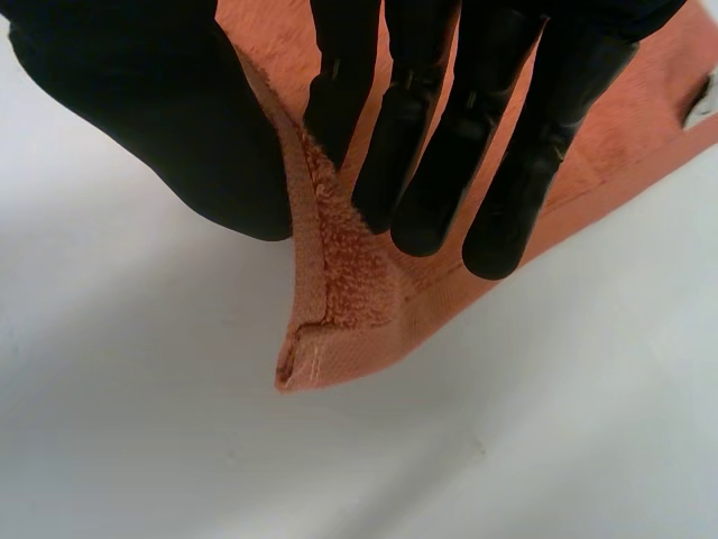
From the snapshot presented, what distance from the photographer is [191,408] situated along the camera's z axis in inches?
6.75

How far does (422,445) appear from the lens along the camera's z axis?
7.22 inches

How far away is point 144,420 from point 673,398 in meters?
0.24

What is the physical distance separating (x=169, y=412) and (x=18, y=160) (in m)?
0.12

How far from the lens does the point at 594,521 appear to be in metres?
0.19

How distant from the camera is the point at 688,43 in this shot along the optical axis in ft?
0.85

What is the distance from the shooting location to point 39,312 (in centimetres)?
16.9

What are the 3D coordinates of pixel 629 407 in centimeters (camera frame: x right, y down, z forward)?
(12.7, 6.5, 20.2)

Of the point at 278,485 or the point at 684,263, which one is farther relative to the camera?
the point at 684,263

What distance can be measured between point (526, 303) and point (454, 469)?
0.08 m

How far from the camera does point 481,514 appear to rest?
0.18 metres

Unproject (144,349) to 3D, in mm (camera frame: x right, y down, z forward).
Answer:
(-83, 33, 172)

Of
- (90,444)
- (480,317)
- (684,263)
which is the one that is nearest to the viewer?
(90,444)

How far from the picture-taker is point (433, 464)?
0.18m

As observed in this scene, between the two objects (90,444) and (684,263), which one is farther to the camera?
(684,263)

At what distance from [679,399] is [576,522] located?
7.9cm

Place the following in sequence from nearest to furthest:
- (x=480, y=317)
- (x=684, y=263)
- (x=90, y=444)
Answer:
1. (x=90, y=444)
2. (x=480, y=317)
3. (x=684, y=263)

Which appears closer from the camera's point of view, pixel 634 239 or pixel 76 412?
pixel 76 412

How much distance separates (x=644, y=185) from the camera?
0.741 ft

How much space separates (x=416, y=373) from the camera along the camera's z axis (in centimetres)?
18.7

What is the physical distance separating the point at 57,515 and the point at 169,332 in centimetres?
7.5

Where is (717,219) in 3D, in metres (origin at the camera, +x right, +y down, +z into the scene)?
(0.204, -0.026, 0.246)

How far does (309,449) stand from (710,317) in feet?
0.70
